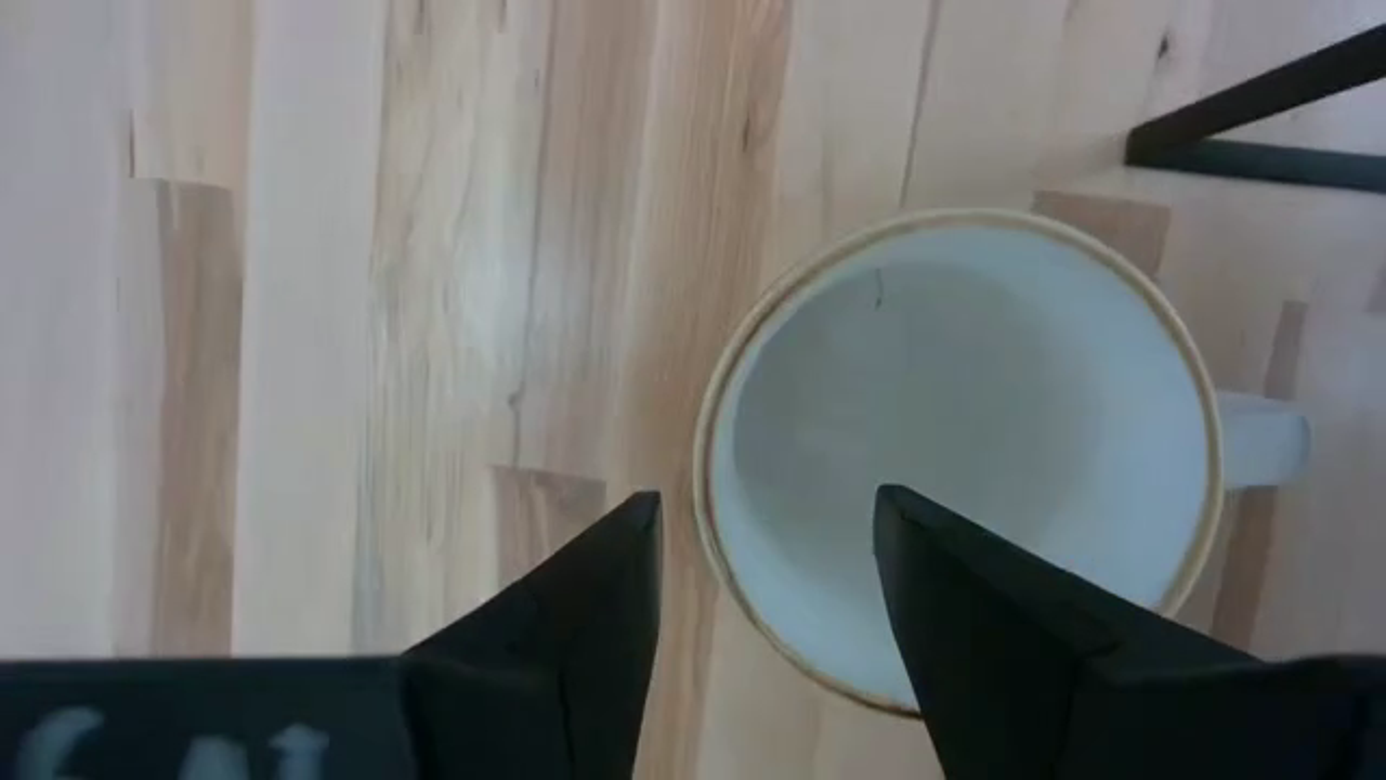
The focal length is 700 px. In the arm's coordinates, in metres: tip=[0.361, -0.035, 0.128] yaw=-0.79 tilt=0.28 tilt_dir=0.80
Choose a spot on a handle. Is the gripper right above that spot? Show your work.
Handle: at (1263, 423)
Where the gripper would land: (733, 428)
Offset right in the picture ≈ 0.183 m
Offset up in the picture ≈ 0.002 m
Picture right, in the arm's axes = (cos(yaw), sin(yaw)) = (cos(-0.79), sin(-0.79)) = (0.704, -0.710)
Picture up, in the arm's axes = (-sin(yaw), cos(yaw)) = (0.710, 0.704)
Move = offset right · picture right + offset up · picture up = 0.183 · (0.704, -0.710) + 0.002 · (0.710, 0.704) = (0.130, -0.129) m
Goal = tip + move = (0.361, -0.035) + (0.130, -0.129) = (0.491, -0.164) m
Length of the move = √(0.130² + (-0.129)²) = 0.183 m
Lined up (within 0.02 m)? 0.183 ≥ 0.02, so no
